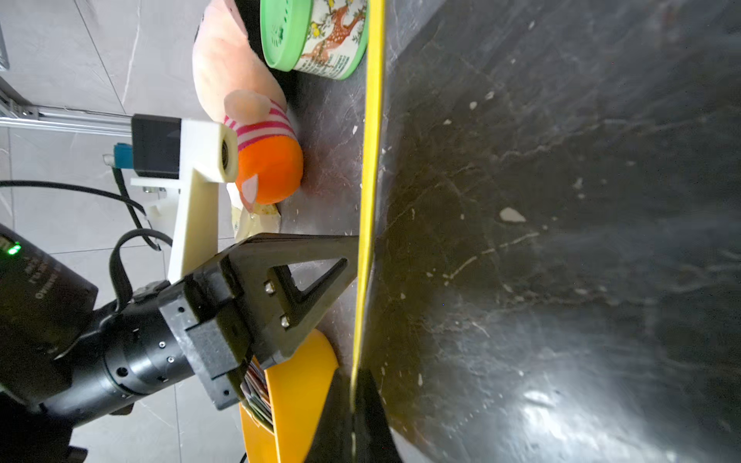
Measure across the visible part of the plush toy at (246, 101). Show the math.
Real span ~ 7.4 cm
Edge pixels: (207, 113), (283, 91)
Apparent span = sqrt((283 - 207)**2 + (113 - 91)**2) = 79 px
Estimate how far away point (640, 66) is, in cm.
7.0
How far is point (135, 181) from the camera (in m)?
0.13
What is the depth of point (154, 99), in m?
0.60
